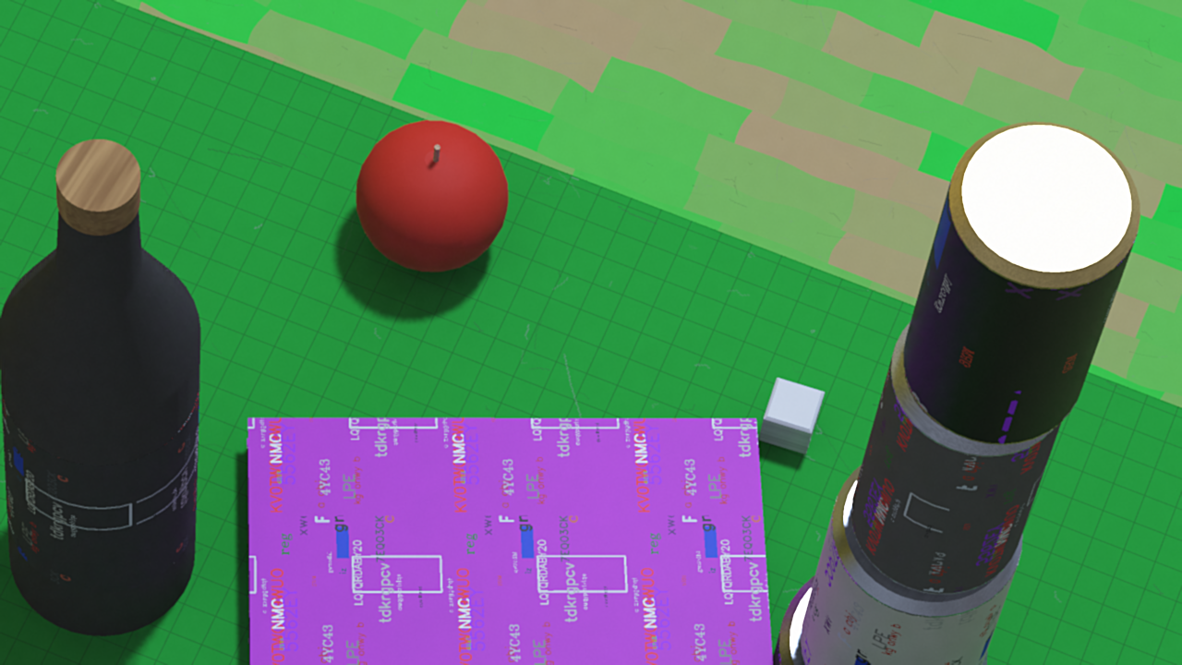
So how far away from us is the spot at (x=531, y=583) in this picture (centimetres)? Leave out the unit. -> 199
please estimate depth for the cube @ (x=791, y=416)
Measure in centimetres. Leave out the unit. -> 203
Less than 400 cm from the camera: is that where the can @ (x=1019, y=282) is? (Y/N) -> Y
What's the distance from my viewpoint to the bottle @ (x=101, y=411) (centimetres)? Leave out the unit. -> 182
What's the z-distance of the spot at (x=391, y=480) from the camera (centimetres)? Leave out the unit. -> 201
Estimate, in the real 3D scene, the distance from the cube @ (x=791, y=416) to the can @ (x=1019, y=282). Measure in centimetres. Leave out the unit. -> 39
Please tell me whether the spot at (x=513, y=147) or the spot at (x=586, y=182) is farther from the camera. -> spot at (x=513, y=147)
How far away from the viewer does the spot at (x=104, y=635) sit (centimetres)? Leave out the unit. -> 198
